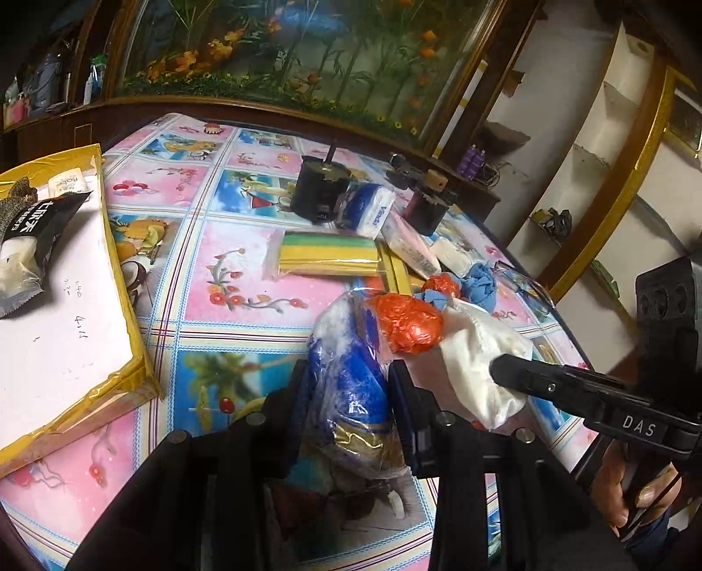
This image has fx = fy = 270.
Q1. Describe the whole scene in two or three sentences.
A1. A table covered with a colourful patterned cloth holds a cluster of small items, including plastic-wrapped packets, crumpled bags and dark containers. A shallow box edged with yellow tape sits on the left, and black gripper jaws reach in from the bottom around a blue and clear package. Behind the table are a large panel decorated with plants and flowers and some wall shelves.

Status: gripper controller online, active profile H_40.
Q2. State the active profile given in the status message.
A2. H_40

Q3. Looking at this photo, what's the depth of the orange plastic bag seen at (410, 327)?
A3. Approximately 17.5 cm

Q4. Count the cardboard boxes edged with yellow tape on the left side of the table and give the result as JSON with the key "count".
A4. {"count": 1}

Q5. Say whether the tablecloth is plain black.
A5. No, it isn't.

